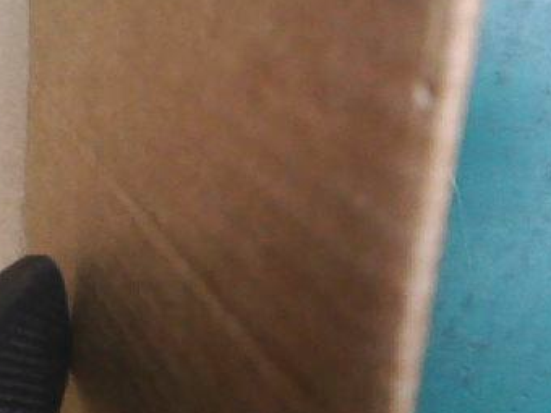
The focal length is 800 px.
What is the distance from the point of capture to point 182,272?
0.103 m

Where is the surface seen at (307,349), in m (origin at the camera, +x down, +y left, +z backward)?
(0.014, -0.003, -0.081)

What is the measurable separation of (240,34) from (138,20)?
0.028 m

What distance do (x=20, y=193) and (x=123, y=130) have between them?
2.77 inches

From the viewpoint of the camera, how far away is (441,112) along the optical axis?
0.211 feet

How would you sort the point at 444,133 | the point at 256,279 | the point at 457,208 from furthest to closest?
the point at 457,208
the point at 256,279
the point at 444,133

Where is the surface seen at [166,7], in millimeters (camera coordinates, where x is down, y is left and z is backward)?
(-25, 14, -100)

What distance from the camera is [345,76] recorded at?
71 millimetres

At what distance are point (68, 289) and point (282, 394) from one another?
0.224 feet

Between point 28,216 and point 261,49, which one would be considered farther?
point 28,216

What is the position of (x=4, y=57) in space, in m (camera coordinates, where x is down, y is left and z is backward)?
(-0.031, 0.057, -0.168)

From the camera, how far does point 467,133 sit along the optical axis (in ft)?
0.536

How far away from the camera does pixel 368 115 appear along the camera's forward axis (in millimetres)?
69

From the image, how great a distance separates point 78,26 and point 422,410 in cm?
11.3

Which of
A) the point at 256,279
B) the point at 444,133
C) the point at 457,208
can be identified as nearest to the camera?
the point at 444,133

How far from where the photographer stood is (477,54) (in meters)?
0.158

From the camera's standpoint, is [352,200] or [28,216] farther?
[28,216]

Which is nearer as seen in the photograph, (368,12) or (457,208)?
(368,12)

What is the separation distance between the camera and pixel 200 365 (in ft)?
0.332

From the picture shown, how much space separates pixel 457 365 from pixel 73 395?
0.084 meters

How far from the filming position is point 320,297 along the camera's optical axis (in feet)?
0.257

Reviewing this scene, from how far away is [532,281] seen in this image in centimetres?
17.4
